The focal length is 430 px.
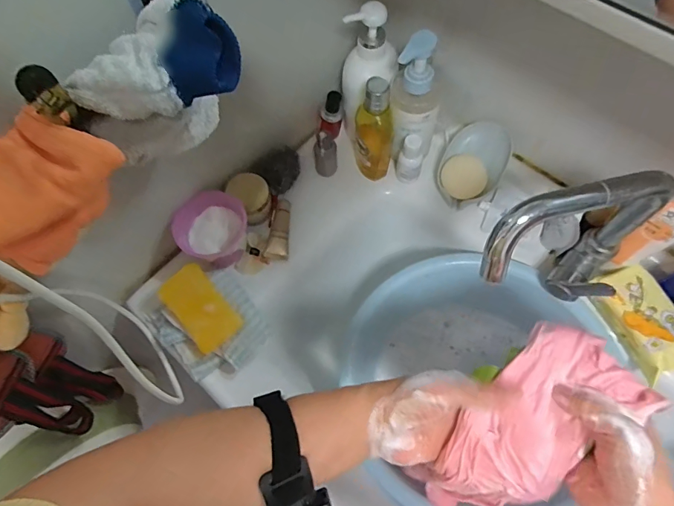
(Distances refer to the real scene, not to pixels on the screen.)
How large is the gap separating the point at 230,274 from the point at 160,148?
236mm

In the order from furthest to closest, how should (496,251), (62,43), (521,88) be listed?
(521,88), (62,43), (496,251)

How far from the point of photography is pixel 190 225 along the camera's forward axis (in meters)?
0.536

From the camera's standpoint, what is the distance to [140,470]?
10.39 inches

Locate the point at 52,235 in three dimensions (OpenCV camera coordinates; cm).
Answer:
(-21.3, -1.3, 32.0)

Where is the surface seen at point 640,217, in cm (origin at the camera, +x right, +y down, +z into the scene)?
(29.5, -3.4, 41.5)

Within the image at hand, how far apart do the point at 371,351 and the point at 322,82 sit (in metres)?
0.372

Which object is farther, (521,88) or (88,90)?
(521,88)

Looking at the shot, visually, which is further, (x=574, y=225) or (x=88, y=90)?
(x=574, y=225)

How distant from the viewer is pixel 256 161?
22.72 inches

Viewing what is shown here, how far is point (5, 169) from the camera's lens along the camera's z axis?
0.890 feet

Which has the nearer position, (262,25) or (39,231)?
(39,231)

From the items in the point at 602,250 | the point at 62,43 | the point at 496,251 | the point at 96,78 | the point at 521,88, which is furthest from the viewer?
the point at 521,88

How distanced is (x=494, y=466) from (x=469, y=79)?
46.4cm

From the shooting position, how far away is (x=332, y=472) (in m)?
0.321

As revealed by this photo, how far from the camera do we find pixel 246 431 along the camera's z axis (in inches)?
11.81

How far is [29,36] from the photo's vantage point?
379 millimetres

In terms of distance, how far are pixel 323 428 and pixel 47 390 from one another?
14.24 inches

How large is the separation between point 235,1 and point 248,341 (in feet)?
1.205

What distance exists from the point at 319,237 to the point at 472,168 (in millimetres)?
230

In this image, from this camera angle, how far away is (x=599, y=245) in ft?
1.571

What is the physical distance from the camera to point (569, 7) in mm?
315

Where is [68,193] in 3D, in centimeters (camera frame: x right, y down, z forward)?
(-18.4, -4.0, 29.2)
